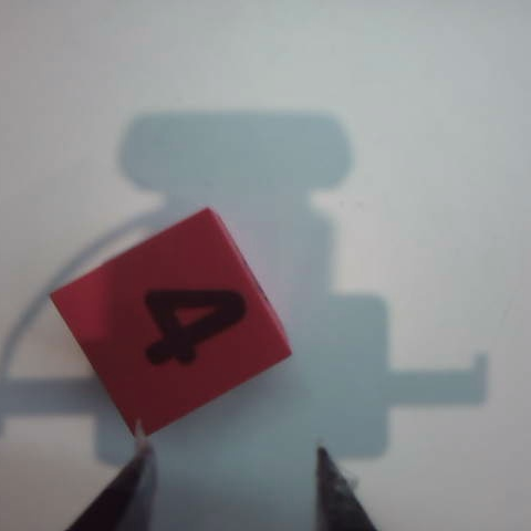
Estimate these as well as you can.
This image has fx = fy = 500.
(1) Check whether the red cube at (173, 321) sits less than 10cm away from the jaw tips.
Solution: yes
